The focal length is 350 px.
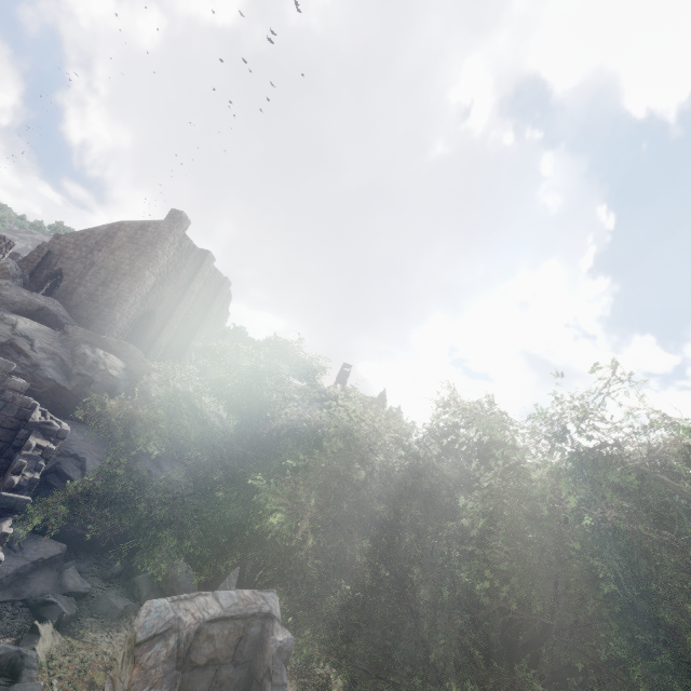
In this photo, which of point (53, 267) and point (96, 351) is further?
point (53, 267)

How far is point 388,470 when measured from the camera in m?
6.31

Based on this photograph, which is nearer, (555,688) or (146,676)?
(146,676)

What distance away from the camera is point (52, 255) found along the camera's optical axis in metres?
28.8

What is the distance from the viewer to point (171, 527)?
8375 mm

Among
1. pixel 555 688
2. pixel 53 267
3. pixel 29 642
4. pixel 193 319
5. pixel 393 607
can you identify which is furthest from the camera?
pixel 193 319

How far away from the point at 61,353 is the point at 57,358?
1.32ft

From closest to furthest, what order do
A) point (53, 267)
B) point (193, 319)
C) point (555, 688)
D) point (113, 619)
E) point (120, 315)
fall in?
point (555, 688) → point (113, 619) → point (120, 315) → point (53, 267) → point (193, 319)

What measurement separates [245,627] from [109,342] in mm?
24094

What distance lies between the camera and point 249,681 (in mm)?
2949

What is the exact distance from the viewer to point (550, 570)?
423 centimetres

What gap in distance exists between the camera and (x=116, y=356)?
21.7 meters

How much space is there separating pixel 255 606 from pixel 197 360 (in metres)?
33.1

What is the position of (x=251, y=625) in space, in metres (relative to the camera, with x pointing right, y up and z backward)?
(-0.82, -2.43, -3.00)

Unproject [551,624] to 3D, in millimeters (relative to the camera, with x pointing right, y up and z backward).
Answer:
(2828, -3837, -4750)

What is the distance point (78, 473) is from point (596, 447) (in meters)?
20.9

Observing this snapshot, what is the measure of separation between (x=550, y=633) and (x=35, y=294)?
1199 inches

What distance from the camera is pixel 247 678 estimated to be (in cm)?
296

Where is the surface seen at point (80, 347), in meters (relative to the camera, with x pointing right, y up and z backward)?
(-15.73, -0.10, -20.50)

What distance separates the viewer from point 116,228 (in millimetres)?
29453

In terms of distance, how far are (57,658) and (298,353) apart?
1173 cm

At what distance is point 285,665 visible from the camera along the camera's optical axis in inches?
119
